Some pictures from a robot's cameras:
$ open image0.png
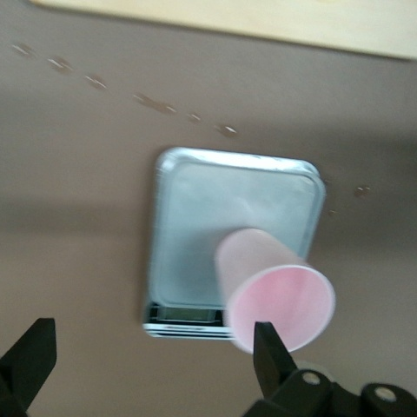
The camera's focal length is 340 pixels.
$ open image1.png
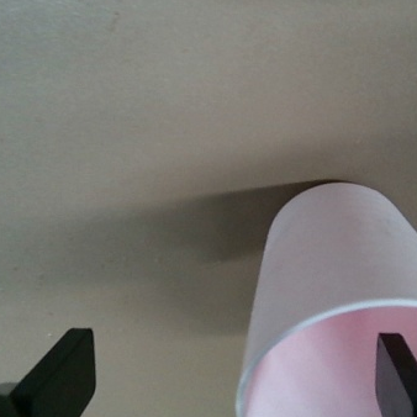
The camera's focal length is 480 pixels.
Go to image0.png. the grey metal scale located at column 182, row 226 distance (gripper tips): 14.1 centimetres
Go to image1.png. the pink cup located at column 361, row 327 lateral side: right
